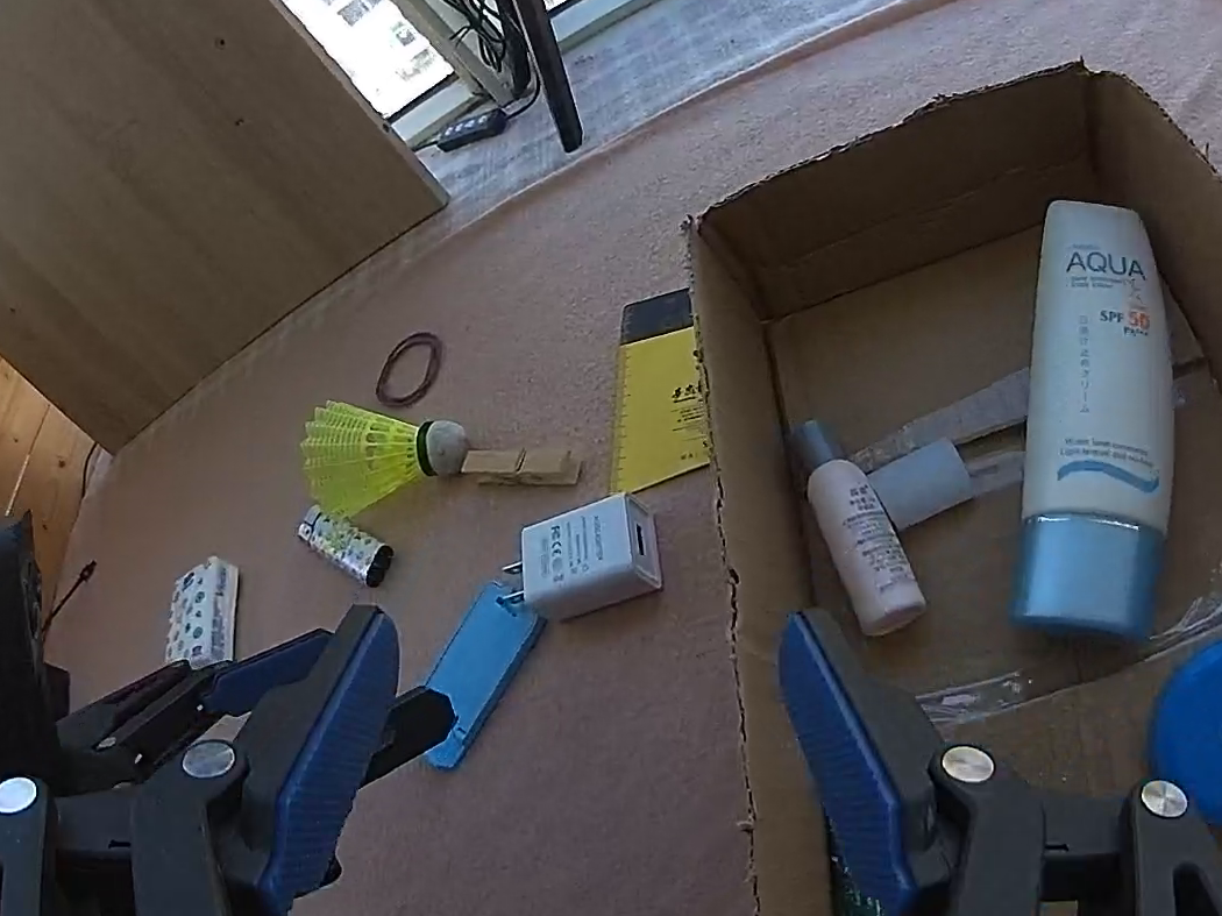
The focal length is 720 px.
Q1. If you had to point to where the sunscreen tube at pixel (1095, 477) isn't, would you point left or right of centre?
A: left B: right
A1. A

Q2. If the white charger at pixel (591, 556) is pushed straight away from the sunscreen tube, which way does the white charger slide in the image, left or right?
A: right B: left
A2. B

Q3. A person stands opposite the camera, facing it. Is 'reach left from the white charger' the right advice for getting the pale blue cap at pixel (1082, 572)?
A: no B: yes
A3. B

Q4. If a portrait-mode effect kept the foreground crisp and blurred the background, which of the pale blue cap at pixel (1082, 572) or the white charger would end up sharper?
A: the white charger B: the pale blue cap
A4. B

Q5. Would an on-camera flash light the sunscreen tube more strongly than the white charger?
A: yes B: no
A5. A

